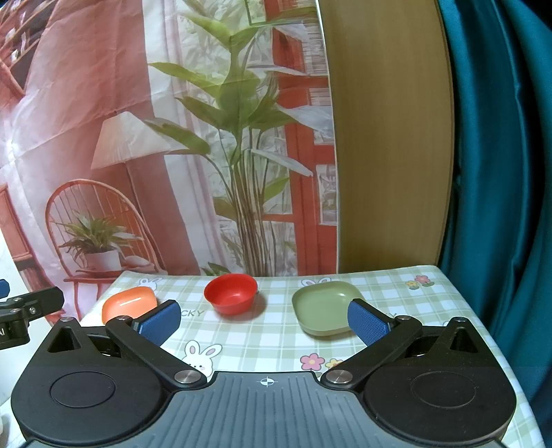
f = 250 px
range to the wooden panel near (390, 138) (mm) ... 522
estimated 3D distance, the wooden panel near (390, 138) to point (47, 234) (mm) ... 1103
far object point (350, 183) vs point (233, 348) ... point (350, 183)
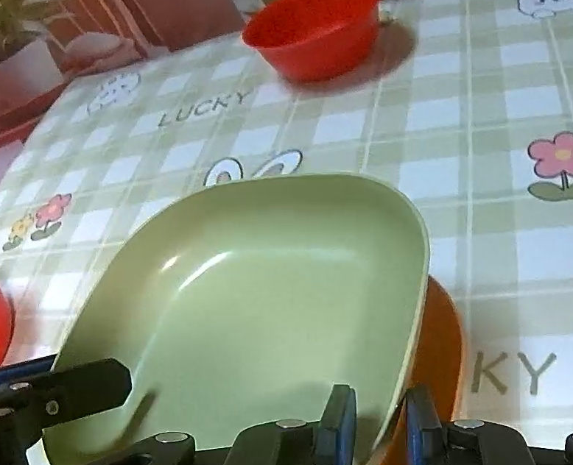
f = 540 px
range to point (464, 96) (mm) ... 362
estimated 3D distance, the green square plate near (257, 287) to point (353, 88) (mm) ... 250
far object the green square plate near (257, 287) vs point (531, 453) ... green square plate near (257, 287)
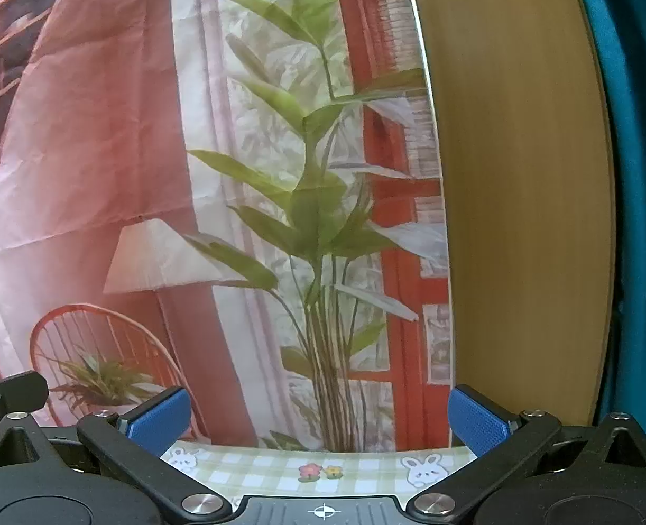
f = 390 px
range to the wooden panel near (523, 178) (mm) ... 592
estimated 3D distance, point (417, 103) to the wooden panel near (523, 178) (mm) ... 215
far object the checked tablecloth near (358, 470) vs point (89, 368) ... point (89, 368)
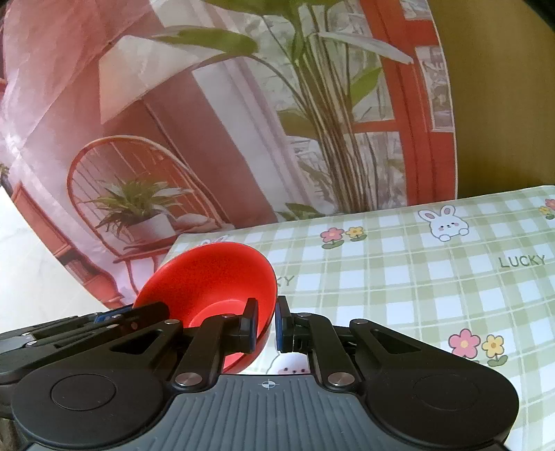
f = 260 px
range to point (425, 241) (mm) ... 359
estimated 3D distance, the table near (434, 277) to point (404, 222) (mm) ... 131
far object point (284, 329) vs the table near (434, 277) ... table near (434, 277)
